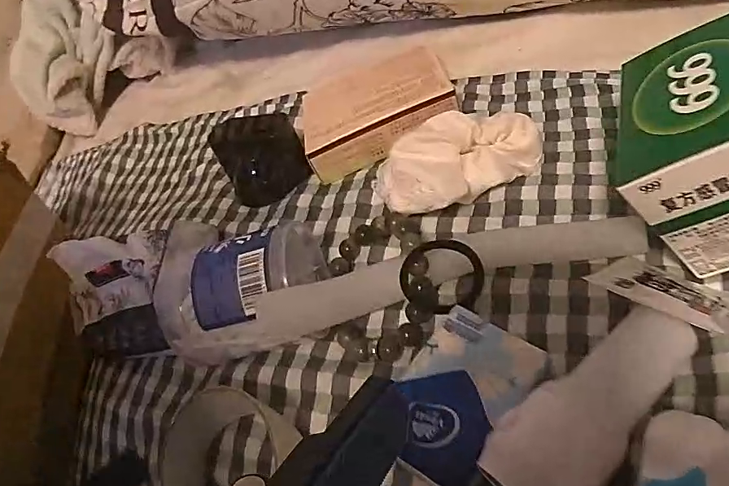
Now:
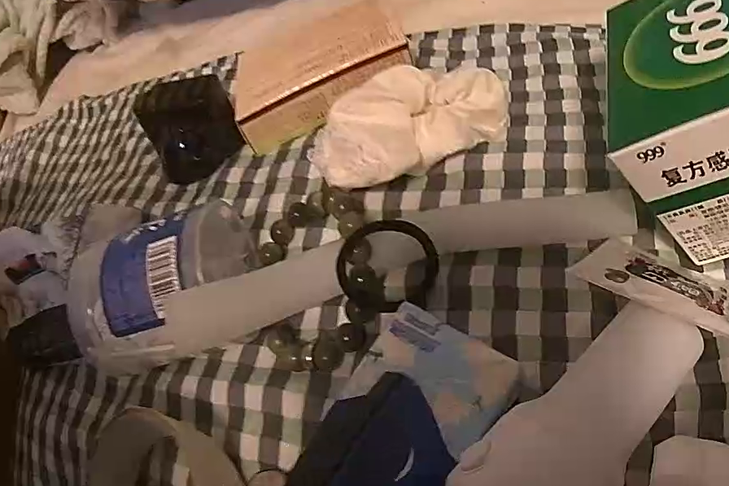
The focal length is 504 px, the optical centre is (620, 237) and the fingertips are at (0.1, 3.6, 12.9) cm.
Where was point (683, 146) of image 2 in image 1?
[675, 180]
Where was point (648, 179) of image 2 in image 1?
[650, 207]
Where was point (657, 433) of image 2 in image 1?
[656, 411]
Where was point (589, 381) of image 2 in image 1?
[602, 369]
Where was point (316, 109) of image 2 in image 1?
[376, 146]
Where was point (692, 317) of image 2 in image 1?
[690, 319]
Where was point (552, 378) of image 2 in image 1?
[572, 365]
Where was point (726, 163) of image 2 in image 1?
[711, 193]
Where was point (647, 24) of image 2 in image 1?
[651, 79]
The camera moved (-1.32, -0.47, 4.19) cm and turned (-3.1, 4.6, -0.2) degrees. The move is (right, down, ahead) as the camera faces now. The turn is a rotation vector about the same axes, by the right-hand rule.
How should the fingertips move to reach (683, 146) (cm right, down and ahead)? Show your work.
In image 1: (675, 180)
Lens distortion: small
Corrected for the turn = (675, 180) rotated by (3.1, -4.6, 0.2) degrees = (635, 153)
Shift in x = 635 - 683 = -48 px
Pixels from centre = 635 - 620 = 15 px
Depth = (focal length * move right - pixels from centre * move ahead) / shift = (504 * (-1.32) - 15 * 4.19) / (-48) = (-665.28 - 62.85) / (-48) = -728.13 / (-48) = 15.2 cm
Right of the camera = (x - centre x) * depth / focal length = (683 - 620) * 15.2 / 504 = 1.9 cm
Down from the camera = (y - centre y) * depth / focal length = (146 - 237) * 15.2 / 504 = -2.7 cm
Offset = (right, down, depth) - fingertips = (1.9, -2.7, 15.2) - (0.1, 3.6, 12.9) = (1.8, -6.3, 2.3) cm
Between the fingers? no
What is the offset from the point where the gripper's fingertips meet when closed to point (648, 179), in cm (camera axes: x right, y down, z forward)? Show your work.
In image 1: (650, 207)
Lens distortion: small
Corrected for the turn = (650, 207) rotated by (3.1, -4.6, 0.2) degrees = (610, 180)
Shift in x = 610 - 648 = -38 px
Pixels from centre = 610 - 620 = -10 px
Depth = (focal length * move right - pixels from centre * move ahead) / shift = (504 * (-1.32) - (-10) * 4.19) / (-38) = (-665.28 - (-41.9)) / (-38) = -623.38 / (-38) = 16.4 cm
Right of the camera = (x - centre x) * depth / focal length = (648 - 620) * 16.4 / 504 = 0.9 cm
Down from the camera = (y - centre y) * depth / focal length = (179 - 237) * 16.4 / 504 = -1.9 cm
Offset = (right, down, depth) - fingertips = (0.9, -1.9, 16.4) - (0.1, 3.6, 12.9) = (0.8, -5.5, 3.5) cm
Between the fingers? no
